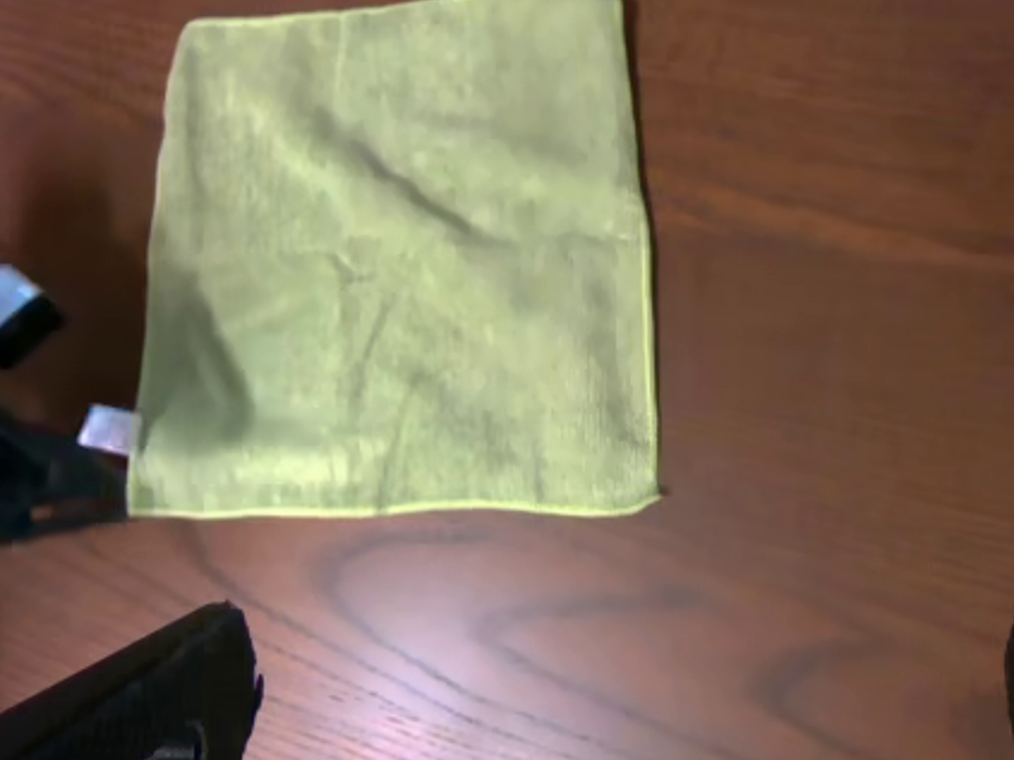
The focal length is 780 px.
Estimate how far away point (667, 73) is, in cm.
41.9
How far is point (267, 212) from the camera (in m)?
0.451
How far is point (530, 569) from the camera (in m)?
0.392
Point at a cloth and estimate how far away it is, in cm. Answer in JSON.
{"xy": [399, 356], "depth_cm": 42.2}
